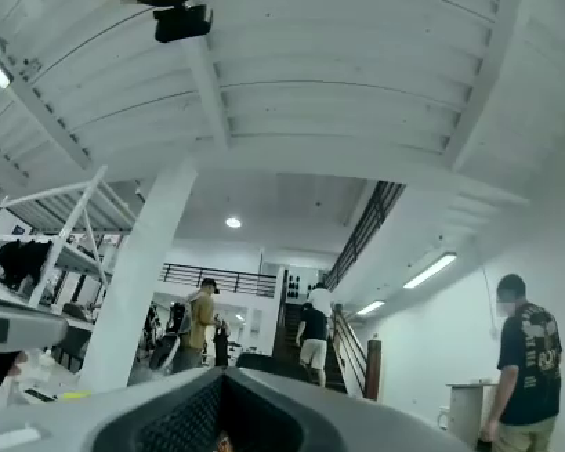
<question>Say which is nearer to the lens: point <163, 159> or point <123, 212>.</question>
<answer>Point <123, 212>.</answer>
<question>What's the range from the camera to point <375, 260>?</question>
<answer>Roughly 3.44 meters.</answer>
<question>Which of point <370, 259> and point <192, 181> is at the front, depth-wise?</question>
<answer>Point <192, 181>.</answer>
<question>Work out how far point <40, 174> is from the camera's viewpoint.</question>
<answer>Roughly 1.86 meters.</answer>
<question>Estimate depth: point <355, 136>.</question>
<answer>Roughly 1.83 meters.</answer>
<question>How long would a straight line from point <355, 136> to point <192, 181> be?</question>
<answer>Roughly 1.49 meters.</answer>
